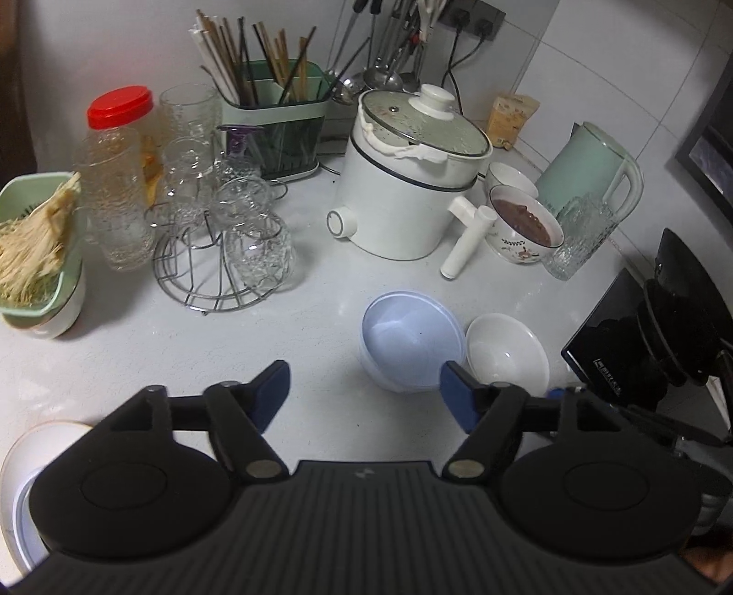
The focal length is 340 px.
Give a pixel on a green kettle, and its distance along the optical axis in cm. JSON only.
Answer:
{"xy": [591, 174], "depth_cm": 52.9}

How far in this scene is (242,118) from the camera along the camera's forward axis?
14.67 inches

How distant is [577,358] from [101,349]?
1.992 feet

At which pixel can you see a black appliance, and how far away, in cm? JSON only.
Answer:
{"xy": [609, 348], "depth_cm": 46.4}

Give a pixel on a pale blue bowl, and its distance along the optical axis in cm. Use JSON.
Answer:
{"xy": [410, 341], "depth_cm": 39.0}

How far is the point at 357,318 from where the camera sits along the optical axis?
39.0cm

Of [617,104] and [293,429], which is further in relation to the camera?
[617,104]

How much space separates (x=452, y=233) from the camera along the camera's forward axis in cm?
53.9

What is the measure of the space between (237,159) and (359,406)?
1.015 ft

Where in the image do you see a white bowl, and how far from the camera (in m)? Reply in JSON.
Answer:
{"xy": [506, 355], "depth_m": 0.404}

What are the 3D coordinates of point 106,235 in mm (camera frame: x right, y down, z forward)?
(-280, -58, 291)

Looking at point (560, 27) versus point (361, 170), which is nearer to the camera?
point (361, 170)

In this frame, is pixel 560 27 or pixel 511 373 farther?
pixel 560 27

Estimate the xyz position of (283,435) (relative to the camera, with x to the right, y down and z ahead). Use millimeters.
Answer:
(-75, 135, 287)

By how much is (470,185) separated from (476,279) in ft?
0.50

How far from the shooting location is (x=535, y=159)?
2.846 ft

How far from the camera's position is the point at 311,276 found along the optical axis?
0.41 m

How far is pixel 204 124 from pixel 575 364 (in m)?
0.59

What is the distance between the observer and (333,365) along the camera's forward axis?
34.6 centimetres

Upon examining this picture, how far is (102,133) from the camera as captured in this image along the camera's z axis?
0.28 m

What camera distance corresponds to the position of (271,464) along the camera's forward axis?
62mm

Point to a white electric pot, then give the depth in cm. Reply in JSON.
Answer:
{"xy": [403, 183], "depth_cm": 35.9}

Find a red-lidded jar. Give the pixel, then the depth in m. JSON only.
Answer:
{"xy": [122, 108], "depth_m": 0.281}
